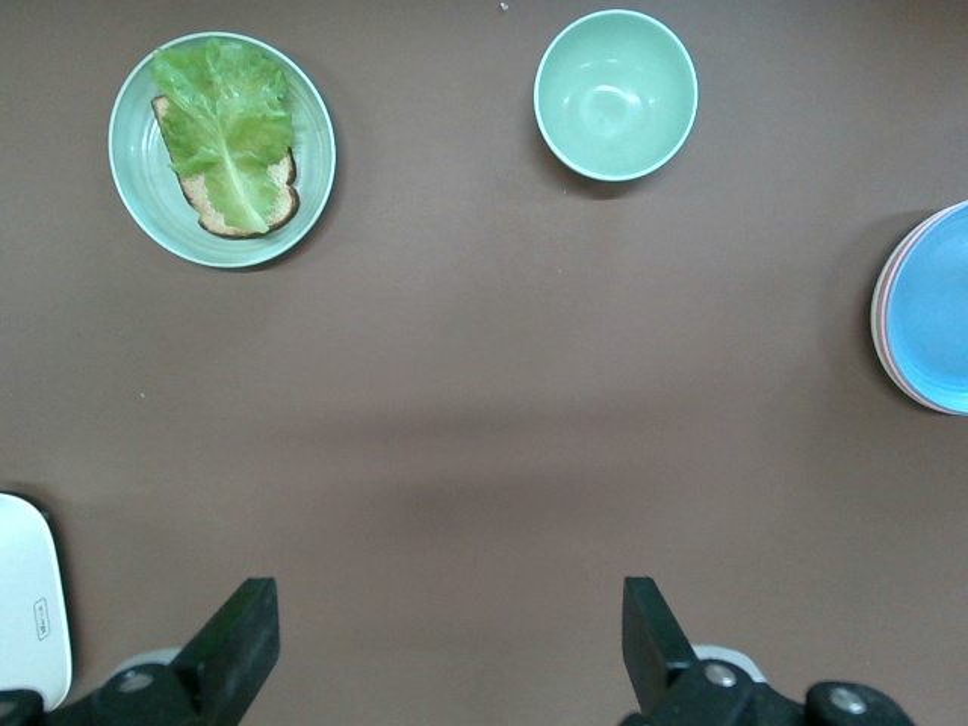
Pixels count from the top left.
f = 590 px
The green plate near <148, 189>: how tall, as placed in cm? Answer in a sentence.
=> As it sits, the green plate near <148, 189> is 1.9 cm tall.
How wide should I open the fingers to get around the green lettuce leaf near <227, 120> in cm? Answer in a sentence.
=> The green lettuce leaf near <227, 120> measures 11.0 cm across.
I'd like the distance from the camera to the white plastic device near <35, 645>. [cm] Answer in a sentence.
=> The estimated depth of the white plastic device near <35, 645> from the camera is 56.2 cm.
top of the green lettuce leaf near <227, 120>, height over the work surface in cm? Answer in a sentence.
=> Measured up from the work surface, the highest point of the green lettuce leaf near <227, 120> is at 5.1 cm.
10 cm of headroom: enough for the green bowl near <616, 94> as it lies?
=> Yes
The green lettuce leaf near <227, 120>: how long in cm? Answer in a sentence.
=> The estimate for the length of the green lettuce leaf near <227, 120> is 16.5 cm.
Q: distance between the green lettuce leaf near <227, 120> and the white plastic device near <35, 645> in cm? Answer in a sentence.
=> The vector from the green lettuce leaf near <227, 120> to the white plastic device near <35, 645> has a length of 52.8 cm.
